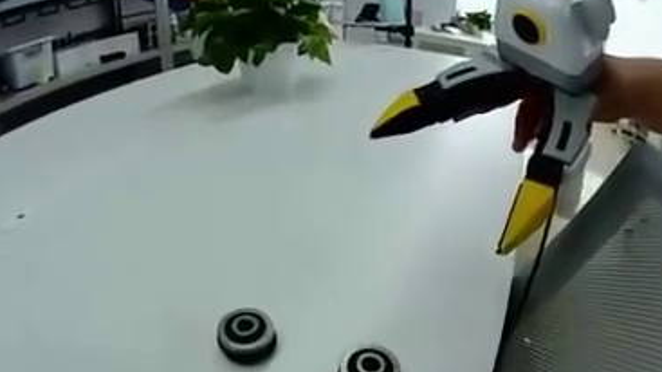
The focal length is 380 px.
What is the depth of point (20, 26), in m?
1.681
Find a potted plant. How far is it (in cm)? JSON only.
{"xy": [260, 24], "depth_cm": 74.8}
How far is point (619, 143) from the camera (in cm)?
314.0
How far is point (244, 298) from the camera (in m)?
0.325
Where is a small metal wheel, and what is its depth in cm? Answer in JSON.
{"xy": [248, 336], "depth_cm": 26.5}
